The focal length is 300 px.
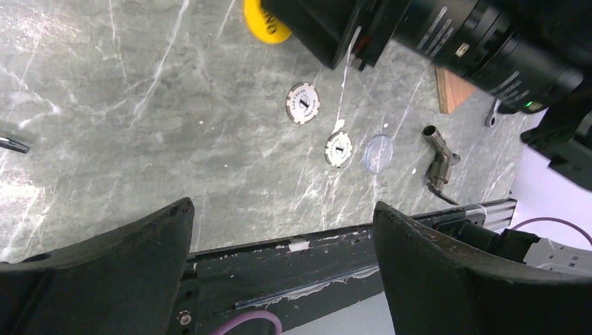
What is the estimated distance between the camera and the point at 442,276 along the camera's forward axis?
0.078 m

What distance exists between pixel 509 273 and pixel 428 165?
0.434 metres

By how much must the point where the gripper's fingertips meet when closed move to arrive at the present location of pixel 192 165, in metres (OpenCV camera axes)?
(-0.080, -0.020, 0.102)

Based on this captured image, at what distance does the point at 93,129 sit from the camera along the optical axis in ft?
0.670

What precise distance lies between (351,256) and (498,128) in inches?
16.19

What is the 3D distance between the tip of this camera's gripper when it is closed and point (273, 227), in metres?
0.176

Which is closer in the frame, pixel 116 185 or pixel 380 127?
pixel 116 185

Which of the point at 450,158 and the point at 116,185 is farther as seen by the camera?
the point at 450,158

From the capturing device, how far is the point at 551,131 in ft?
0.602

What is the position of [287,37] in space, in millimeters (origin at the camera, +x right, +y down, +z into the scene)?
(-6, -119, 270)

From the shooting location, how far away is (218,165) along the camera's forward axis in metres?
0.264

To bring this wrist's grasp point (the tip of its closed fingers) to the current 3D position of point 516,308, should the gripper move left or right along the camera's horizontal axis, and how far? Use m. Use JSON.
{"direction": "right", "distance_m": 0.046}

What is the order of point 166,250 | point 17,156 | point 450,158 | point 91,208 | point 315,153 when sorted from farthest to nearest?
point 450,158
point 315,153
point 91,208
point 17,156
point 166,250

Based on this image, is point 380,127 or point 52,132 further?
point 380,127

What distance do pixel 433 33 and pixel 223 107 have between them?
0.164m

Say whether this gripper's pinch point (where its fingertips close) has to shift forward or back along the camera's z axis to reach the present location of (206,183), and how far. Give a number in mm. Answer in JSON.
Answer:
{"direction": "forward", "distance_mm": 113}

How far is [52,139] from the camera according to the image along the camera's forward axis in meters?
0.193

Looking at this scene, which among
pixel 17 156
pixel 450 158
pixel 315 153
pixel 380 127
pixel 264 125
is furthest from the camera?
pixel 450 158

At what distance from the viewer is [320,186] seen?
34.3 centimetres

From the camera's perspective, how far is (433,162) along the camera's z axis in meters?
0.463

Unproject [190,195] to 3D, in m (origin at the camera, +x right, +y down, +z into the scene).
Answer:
(-0.089, 0.022, 0.257)

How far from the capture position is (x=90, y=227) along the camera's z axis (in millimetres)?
219

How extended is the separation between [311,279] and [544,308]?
0.344m

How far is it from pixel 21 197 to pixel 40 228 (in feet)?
0.080

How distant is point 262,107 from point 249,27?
0.067 metres

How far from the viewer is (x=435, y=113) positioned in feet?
1.443

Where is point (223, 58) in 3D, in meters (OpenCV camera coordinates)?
(-0.058, -0.089, 0.242)
